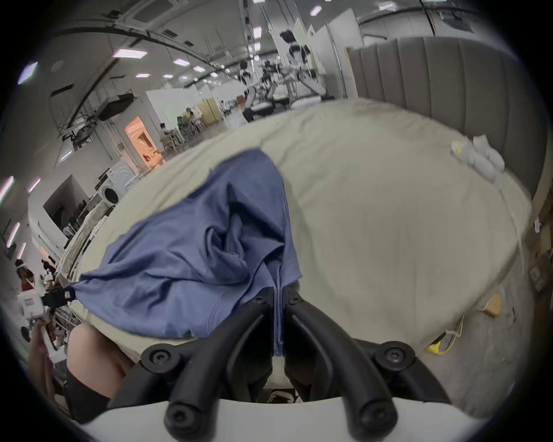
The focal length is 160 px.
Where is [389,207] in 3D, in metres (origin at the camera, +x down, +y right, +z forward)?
(-0.017, 0.149, 0.181)

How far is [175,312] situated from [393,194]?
320mm

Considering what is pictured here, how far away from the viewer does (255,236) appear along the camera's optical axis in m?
0.195

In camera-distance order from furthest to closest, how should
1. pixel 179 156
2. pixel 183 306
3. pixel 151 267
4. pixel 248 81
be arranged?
pixel 248 81 > pixel 179 156 > pixel 151 267 > pixel 183 306

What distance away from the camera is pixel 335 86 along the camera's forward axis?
2.599 metres

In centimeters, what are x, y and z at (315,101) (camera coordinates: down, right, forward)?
(-177.0, 57.5, 195.3)

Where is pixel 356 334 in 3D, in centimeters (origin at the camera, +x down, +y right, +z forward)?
(9.4, 6.6, 10.4)

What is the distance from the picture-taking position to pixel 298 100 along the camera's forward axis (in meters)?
2.097

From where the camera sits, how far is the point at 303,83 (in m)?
1.886

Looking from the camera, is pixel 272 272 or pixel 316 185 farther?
pixel 316 185

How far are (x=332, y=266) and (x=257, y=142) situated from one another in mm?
497

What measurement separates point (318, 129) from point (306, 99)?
7.396 feet

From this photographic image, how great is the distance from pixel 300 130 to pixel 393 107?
1.710 feet

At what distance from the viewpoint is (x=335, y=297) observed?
0.437 ft

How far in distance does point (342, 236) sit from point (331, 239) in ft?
0.043

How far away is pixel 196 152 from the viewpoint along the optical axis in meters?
0.762

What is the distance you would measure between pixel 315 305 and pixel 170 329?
0.160 m

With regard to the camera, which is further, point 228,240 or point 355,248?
point 228,240

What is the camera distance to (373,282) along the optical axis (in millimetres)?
130

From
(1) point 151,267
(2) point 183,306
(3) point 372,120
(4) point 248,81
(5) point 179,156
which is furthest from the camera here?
(4) point 248,81

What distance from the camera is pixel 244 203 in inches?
8.45

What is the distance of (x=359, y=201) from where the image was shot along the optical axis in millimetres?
205

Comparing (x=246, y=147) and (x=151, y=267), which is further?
(x=246, y=147)
